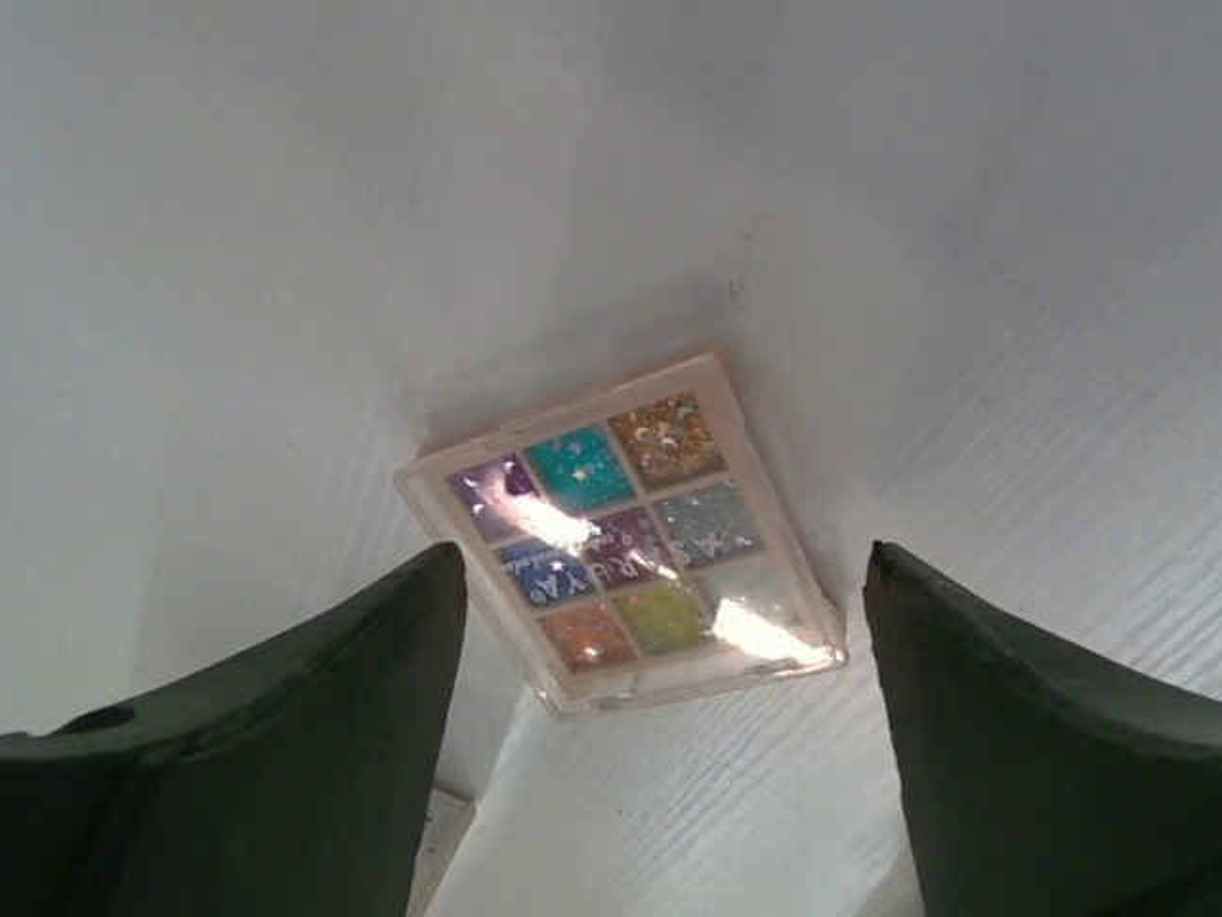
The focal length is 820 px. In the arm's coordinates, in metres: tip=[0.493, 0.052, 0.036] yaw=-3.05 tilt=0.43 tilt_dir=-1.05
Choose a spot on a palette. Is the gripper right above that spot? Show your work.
Palette: at (604, 501)
Where the gripper would land: (679, 515)
Gap right in the picture ~ -0.016 m
Gap up in the picture ~ 0.000 m
Picture right, in the arm's axes = (cos(yaw), sin(yaw)) = (cos(-3.05), sin(-3.05)) = (-0.996, -0.091)
Picture up, in the arm's axes = (-sin(yaw), cos(yaw)) = (0.091, -0.996)
Move = gap right * picture right + gap up * picture up = -0.016 * (-0.996, -0.091) + 0.000 * (0.091, -0.996) = (0.016, 0.001) m
Goal = tip + move = (0.493, 0.052) + (0.016, 0.001) = (0.509, 0.053) m
Distance to move = sqrt(0.016**2 + 0.001**2) = 0.016 m
Lined up (within 0.02 m)? 0.016 < 0.02, so yes
